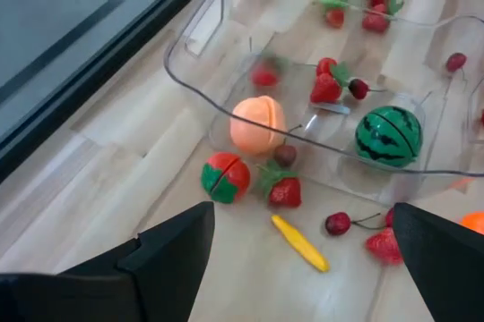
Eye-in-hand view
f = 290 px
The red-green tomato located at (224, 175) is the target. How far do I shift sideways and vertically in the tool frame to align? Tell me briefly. It's 5.7 centimeters to the left and 3.9 centimeters down.
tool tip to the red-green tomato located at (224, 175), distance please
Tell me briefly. 15.1 centimeters, roughly.
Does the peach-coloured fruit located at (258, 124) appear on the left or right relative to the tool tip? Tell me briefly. From what I can see, left.
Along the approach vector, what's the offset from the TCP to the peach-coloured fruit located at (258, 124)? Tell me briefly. 16.1 centimeters.
